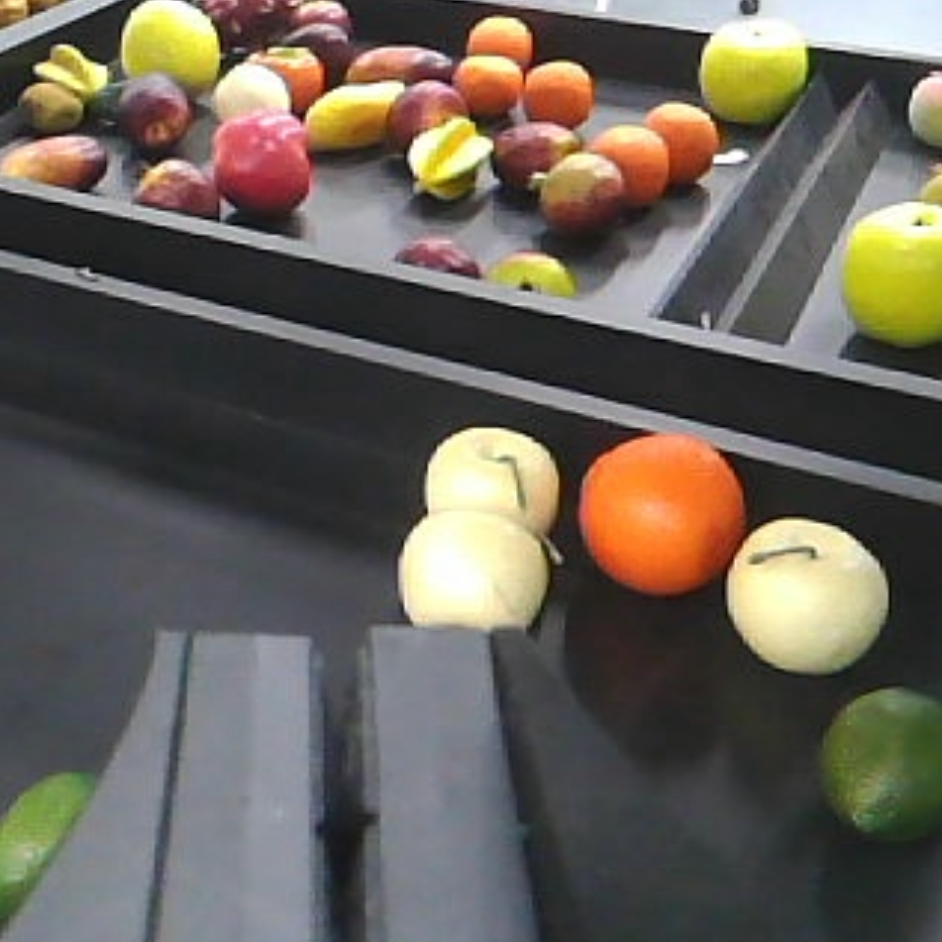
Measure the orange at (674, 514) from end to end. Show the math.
Actual size ~ 9.0 cm
Endpoints: (580, 514), (744, 514)
Apparent size = 744 - 580 = 164 px
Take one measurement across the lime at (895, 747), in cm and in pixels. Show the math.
Actual size ~ 7.0 cm
Endpoints: (895, 687), (895, 839)
Apparent size = 839 - 687 = 152 px
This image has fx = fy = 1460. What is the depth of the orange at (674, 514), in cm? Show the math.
Depth = focal length * actual size / apparent size = 1460 * 9.0 / 164 = 80.1 cm
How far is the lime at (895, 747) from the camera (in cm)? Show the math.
Depth = focal length * actual size / apparent size = 1460 * 7.0 / 152 = 67.2 cm
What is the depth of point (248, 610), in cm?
85.2
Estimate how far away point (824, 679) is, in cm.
80.0
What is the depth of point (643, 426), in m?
0.90
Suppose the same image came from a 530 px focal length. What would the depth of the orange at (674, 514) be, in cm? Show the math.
Depth = focal length * actual size / apparent size = 530 * 9.0 / 164 = 29.1 cm
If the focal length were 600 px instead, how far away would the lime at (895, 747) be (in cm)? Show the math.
Depth = focal length * actual size / apparent size = 600 * 7.0 / 152 = 27.6 cm
